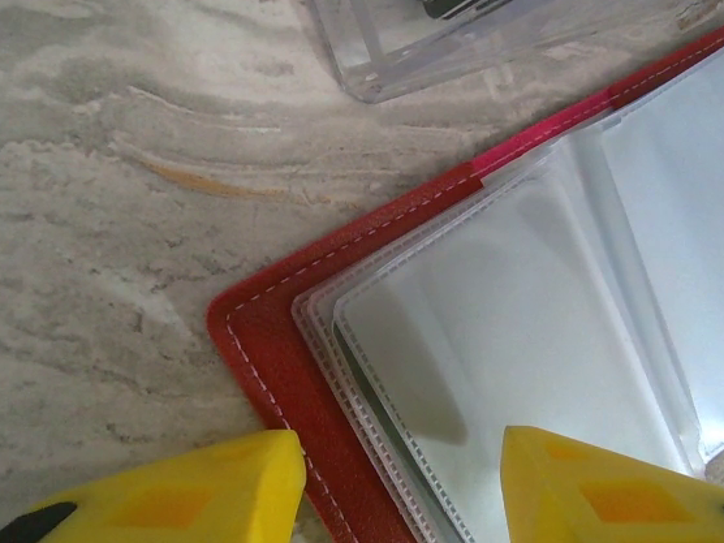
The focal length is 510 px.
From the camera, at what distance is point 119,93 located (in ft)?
0.268

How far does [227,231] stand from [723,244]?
0.414 ft

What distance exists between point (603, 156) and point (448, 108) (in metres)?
0.039

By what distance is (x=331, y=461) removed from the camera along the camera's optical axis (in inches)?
3.75

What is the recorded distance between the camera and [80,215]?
0.265 feet

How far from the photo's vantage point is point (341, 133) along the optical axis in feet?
0.313

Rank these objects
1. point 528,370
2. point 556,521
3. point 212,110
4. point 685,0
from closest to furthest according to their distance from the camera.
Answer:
point 556,521 < point 212,110 < point 528,370 < point 685,0

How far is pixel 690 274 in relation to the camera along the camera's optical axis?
4.92 inches

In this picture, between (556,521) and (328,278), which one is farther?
(328,278)

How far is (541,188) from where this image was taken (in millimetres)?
106

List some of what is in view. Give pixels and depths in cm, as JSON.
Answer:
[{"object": "card holder", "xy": [552, 275], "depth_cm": 10.8}]

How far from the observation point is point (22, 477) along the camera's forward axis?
3.17 inches

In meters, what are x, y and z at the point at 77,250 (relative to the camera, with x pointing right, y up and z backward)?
(-0.044, 0.003, -0.081)

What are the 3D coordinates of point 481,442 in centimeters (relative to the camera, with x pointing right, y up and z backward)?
(2.4, -3.5, -10.4)

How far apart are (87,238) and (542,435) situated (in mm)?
79

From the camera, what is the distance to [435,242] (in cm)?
9.9

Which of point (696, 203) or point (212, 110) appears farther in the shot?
point (696, 203)
